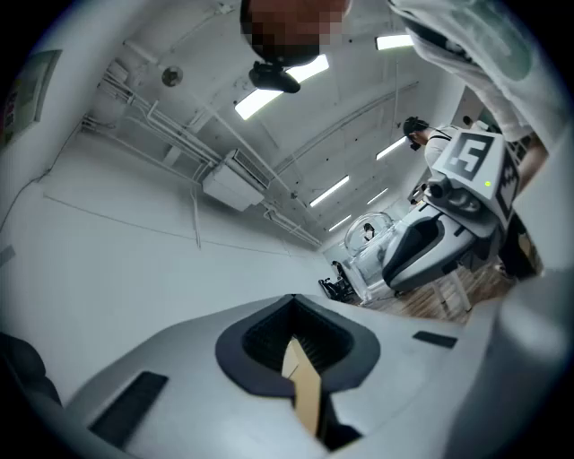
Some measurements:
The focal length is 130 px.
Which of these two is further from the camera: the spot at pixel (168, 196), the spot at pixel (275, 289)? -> the spot at pixel (275, 289)
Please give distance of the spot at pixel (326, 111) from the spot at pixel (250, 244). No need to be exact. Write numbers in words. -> two hundred eighty-eight centimetres
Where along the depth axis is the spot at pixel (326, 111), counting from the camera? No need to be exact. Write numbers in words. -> two hundred two centimetres
